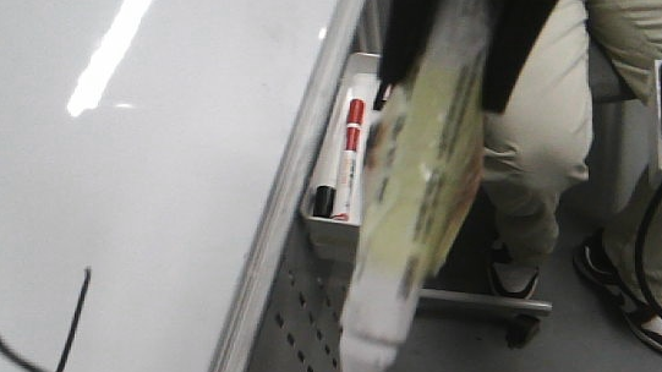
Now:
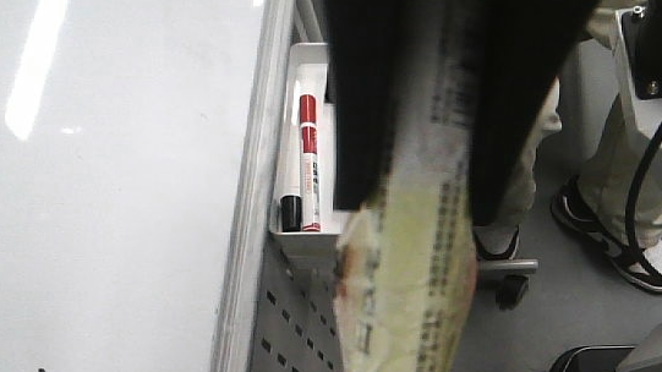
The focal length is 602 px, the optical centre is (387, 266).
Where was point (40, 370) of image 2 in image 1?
[87, 269]
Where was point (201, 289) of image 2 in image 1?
[234, 234]
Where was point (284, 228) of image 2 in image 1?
[315, 213]
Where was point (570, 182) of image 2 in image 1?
[595, 234]
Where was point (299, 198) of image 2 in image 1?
[333, 190]
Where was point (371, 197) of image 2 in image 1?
[406, 75]
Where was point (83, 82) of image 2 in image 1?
[164, 36]
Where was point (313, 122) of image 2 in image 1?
[359, 124]
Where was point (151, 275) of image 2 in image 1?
[193, 212]
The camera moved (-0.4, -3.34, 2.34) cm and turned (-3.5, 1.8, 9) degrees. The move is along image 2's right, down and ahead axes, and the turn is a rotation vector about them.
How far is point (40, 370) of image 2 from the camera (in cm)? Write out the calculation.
In image 1: (87, 269)
Lens distortion: small
Corrected for the turn = (87, 269) rotated by (3.5, -1.8, -9) degrees = (65, 281)
Disparity in y = 281 − 370 = -89 px
Pixels from centre = 281 − 266 = 15 px
Depth = (focal length × move down − pixels from centre × move ahead) ÷ disparity = (602 × (-3.34) − 15 × 2.34) ÷ (-89) = (-2010.68 − 35.1) ÷ (-89) = -2045.78 ÷ (-89) = 23.0 cm
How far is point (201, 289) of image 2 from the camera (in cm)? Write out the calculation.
In image 1: (234, 234)
Lens distortion: small
Corrected for the turn = (234, 234) rotated by (3.5, -1.8, -9) degrees = (207, 223)
Disparity in y = 223 − 289 = -66 px
Pixels from centre = 223 − 266 = -43 px
Depth = (focal length × move down − pixels from centre × move ahead) ÷ disparity = (602 × (-3.34) − (-43) × 2.34) ÷ (-66) = (-2010.68 − (-100.62)) ÷ (-66) = -1910.06 ÷ (-66) = 28.9 cm
